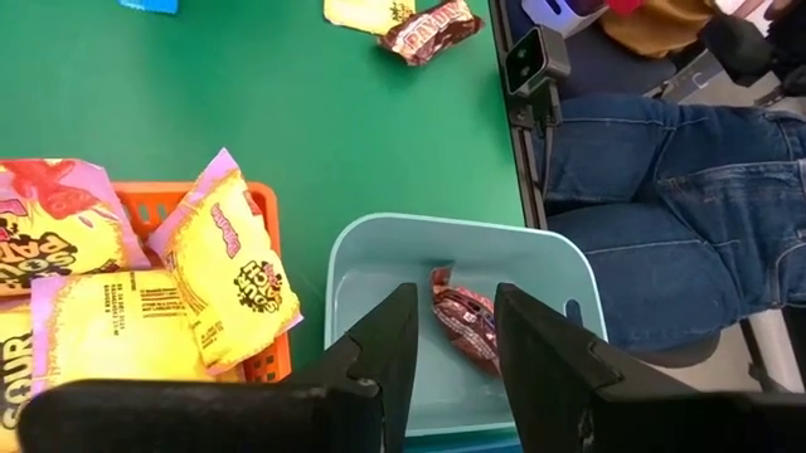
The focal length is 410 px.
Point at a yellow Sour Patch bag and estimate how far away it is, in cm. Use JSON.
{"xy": [210, 243], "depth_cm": 16.2}
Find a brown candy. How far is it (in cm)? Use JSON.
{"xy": [435, 29], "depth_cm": 31.0}
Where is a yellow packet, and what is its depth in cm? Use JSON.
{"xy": [15, 310], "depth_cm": 17.0}
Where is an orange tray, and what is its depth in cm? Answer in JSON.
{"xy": [149, 199], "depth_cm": 17.1}
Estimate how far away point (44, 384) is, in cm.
15.4
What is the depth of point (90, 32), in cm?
23.9
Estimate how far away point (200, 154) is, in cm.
23.8
